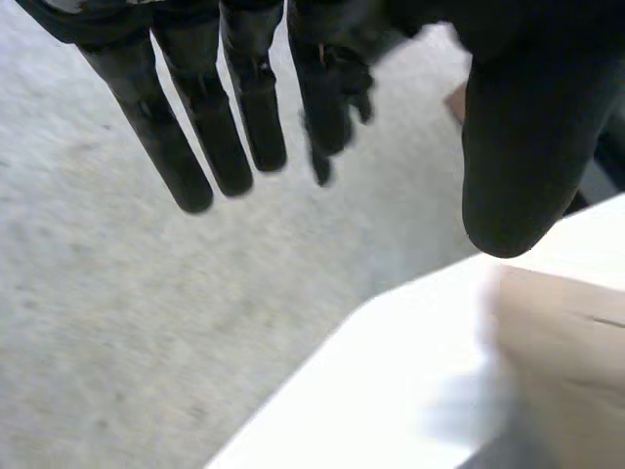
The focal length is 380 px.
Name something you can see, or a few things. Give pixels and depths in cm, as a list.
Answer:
- shorts [565,352]: 28.9 cm

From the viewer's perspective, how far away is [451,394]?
33.5 cm

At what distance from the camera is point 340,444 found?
38.2 centimetres

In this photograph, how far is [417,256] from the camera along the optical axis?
3.595 feet

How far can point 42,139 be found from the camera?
25.31 inches

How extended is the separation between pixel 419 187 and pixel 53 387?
1.063 m

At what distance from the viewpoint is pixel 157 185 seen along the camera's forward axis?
73.3cm

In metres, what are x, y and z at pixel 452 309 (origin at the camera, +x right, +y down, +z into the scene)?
(0.187, 0.096, 0.515)

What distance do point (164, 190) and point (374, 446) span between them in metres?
0.593

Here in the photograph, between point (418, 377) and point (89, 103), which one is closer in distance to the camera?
point (418, 377)

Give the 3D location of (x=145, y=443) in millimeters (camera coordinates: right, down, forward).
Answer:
(-247, 303, 561)

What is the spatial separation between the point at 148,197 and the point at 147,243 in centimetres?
9.3

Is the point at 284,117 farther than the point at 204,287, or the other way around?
the point at 284,117

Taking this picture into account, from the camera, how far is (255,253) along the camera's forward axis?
0.797m

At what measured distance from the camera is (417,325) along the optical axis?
54.0 cm

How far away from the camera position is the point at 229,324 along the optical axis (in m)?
0.705

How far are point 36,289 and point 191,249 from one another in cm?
24.8

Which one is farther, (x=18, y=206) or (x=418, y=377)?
(x=18, y=206)
